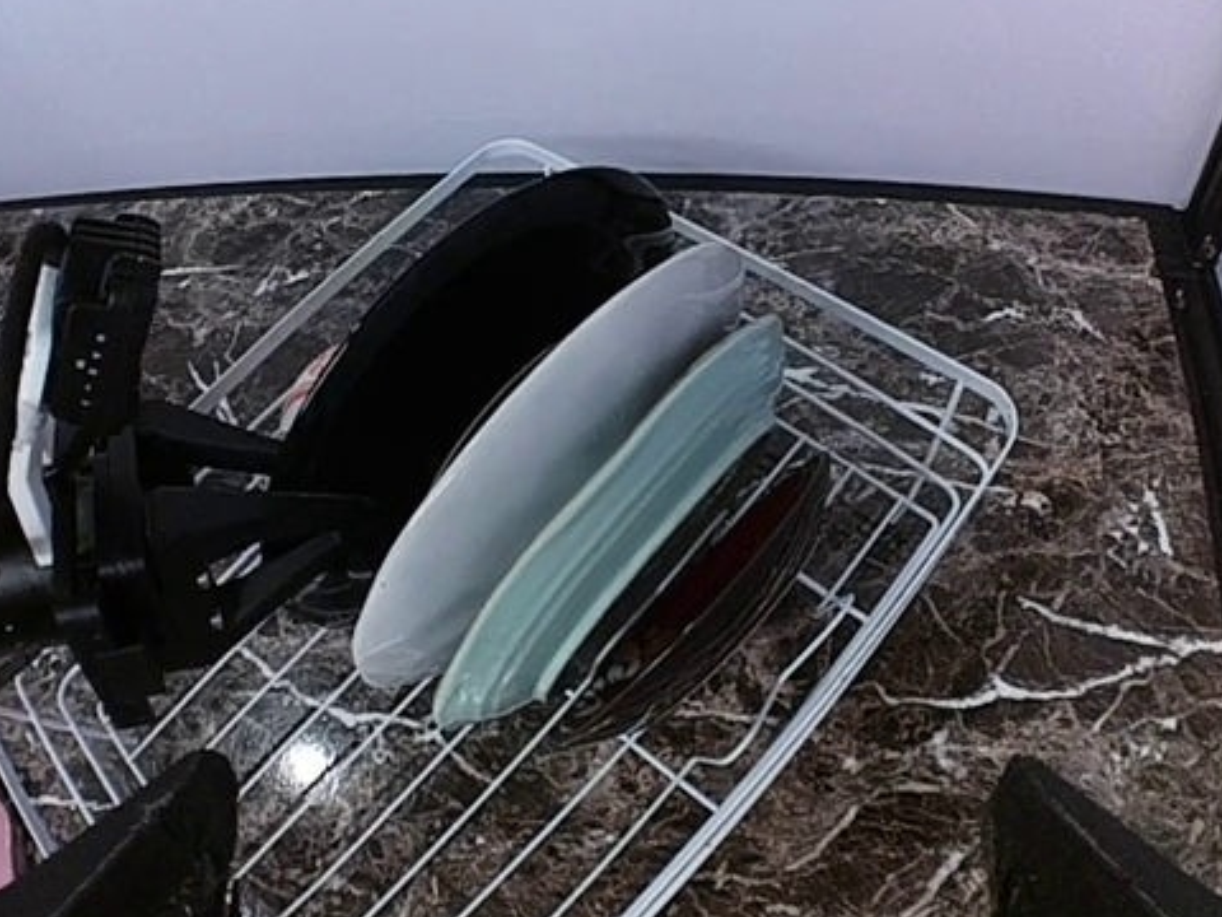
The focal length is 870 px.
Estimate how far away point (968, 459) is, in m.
0.44
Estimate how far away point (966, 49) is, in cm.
48.5
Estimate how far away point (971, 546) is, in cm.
40.9
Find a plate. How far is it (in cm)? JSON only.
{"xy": [563, 424], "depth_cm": 24.2}
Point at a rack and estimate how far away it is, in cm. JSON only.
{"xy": [411, 852], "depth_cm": 36.2}
